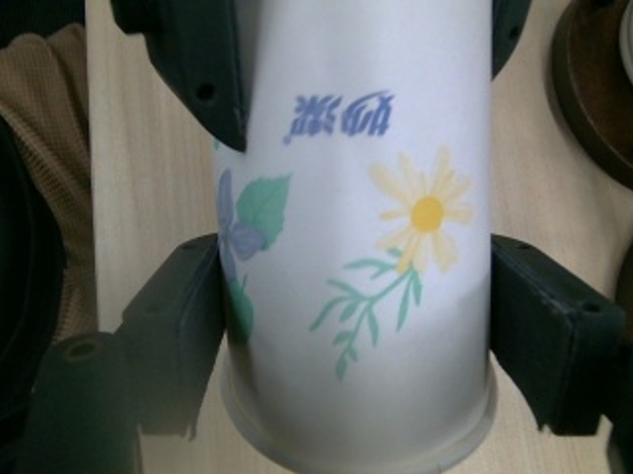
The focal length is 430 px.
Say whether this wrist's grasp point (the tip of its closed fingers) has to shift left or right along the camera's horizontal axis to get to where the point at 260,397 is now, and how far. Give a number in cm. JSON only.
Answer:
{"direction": "left", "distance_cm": 1.7}

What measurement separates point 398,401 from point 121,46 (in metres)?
0.162

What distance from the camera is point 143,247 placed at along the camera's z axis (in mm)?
151

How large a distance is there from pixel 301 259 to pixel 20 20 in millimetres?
366

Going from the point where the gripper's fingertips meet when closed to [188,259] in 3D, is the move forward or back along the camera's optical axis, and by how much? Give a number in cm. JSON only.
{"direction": "back", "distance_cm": 3.3}

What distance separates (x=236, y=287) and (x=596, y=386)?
0.184 ft

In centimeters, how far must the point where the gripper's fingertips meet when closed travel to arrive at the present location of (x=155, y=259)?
7.5

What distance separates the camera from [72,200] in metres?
0.236

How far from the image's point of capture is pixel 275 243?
0.203 feet

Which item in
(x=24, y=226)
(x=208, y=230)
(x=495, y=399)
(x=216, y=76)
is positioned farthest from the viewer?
(x=24, y=226)

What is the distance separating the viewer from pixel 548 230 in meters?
0.162

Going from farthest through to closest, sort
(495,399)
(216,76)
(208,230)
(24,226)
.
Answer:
(24,226) > (208,230) > (495,399) > (216,76)

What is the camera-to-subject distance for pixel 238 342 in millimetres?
73

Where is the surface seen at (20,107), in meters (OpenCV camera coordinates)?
(-0.163, -0.072, 0.234)

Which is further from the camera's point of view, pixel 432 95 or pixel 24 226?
pixel 24 226

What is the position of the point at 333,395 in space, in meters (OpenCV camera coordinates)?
(0.002, 0.024, 0.064)

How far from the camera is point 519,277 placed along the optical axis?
0.239 ft

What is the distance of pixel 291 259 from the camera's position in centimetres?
6.1

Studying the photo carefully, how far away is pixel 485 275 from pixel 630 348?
0.022 meters

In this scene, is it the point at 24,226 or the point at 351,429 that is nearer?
the point at 351,429

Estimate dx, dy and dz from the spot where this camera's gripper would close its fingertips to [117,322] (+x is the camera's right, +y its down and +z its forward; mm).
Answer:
(-76, 23, 33)

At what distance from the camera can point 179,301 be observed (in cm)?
6.5

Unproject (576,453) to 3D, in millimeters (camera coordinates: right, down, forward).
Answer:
(91, 76, 150)

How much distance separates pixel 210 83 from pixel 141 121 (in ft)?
0.378

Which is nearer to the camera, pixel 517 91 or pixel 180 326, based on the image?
pixel 180 326

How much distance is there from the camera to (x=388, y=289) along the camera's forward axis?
0.061 metres

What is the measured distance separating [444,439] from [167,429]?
43 mm
